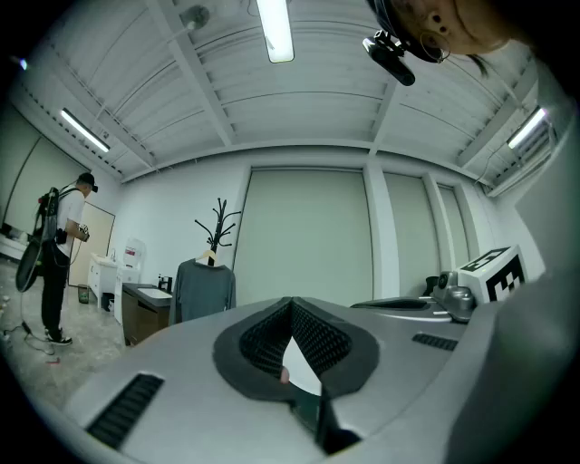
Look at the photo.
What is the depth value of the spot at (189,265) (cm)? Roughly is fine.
92cm
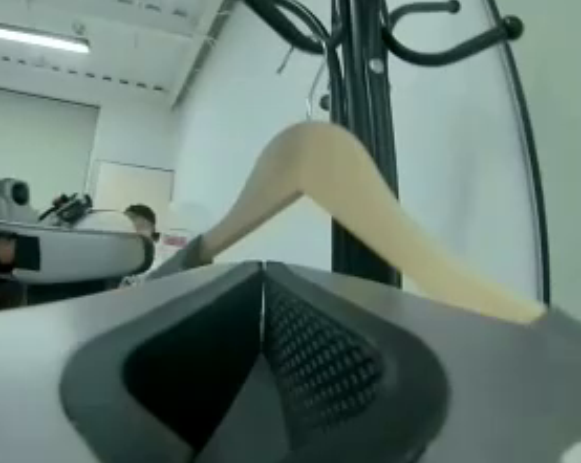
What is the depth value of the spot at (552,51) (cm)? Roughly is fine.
45cm
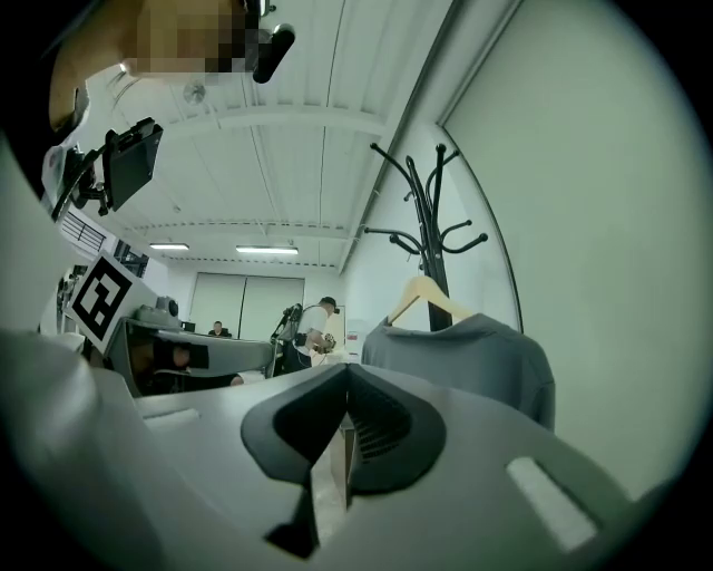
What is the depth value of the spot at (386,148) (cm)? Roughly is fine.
131cm
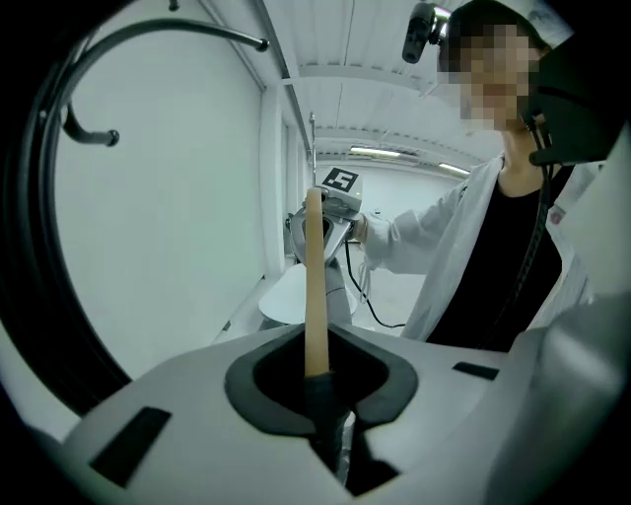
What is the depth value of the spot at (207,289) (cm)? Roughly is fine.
74cm
